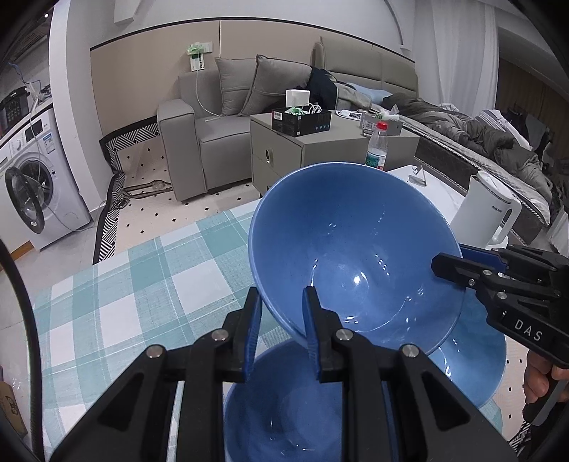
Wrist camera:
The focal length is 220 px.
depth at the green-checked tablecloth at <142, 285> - 292 millimetres.
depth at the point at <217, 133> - 1087 millimetres.
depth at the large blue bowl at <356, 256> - 207 millimetres.
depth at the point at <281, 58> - 1508 millimetres.
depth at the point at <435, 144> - 1095 millimetres.
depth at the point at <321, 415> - 169 millimetres.
